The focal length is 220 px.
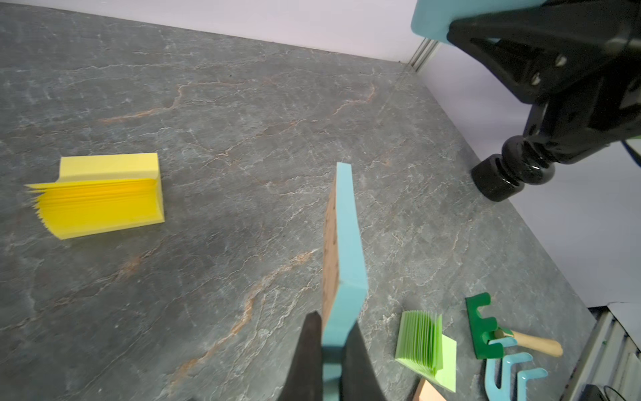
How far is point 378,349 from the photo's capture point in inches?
10.05

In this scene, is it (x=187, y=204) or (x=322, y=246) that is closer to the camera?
(x=187, y=204)

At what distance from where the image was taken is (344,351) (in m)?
0.073

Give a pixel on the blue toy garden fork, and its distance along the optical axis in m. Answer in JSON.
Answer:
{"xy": [506, 371], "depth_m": 0.297}

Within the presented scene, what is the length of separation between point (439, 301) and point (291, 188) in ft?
0.828

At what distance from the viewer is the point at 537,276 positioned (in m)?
0.425

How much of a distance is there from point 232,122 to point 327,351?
0.318 meters

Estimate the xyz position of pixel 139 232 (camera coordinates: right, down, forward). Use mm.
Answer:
(-180, 32, 220)

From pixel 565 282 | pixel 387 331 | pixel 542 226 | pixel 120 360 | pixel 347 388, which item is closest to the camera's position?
pixel 347 388

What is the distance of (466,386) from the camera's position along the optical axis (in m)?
0.273

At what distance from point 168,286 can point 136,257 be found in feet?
0.131

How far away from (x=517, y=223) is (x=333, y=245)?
1.897 ft

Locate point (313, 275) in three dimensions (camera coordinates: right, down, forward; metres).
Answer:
(-0.012, 0.085, 0.264)

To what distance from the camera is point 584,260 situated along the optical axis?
1.554 ft

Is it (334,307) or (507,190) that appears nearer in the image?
(334,307)

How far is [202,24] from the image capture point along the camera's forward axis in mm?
392

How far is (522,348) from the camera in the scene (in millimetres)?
330

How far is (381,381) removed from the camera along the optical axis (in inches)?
9.51
